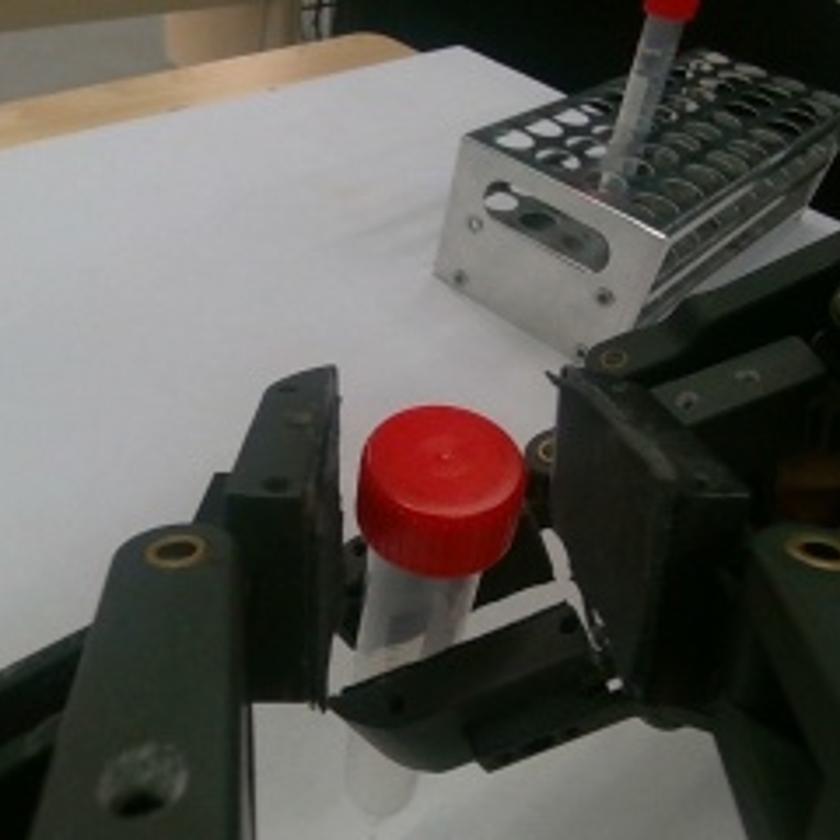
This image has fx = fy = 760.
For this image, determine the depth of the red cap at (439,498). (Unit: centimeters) ~9.6 centimeters
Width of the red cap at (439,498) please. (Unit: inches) ~0.8 inches
